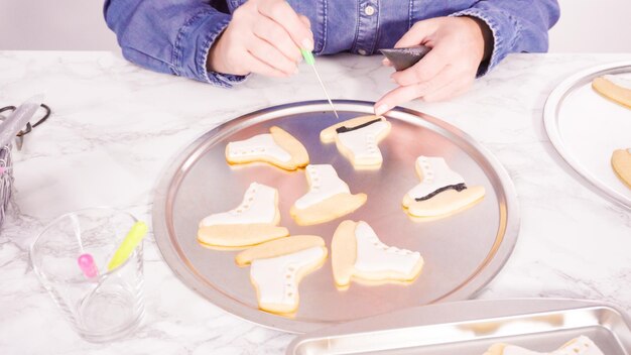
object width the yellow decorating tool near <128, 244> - 1 centimeter
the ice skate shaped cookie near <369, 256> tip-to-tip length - 8 centimeters
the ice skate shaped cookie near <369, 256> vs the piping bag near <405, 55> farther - The piping bag
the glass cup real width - 9 centimeters
